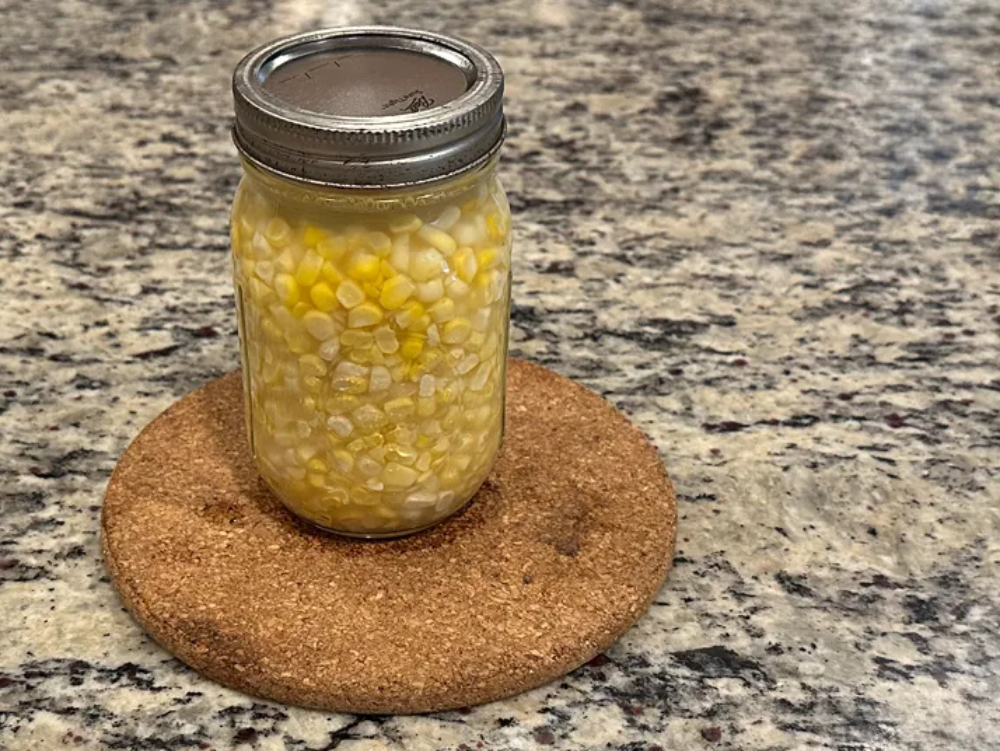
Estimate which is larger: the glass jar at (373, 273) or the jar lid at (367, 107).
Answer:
the glass jar
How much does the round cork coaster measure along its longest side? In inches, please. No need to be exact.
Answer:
approx. 7 inches
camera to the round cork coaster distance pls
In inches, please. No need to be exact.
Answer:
approx. 24 inches
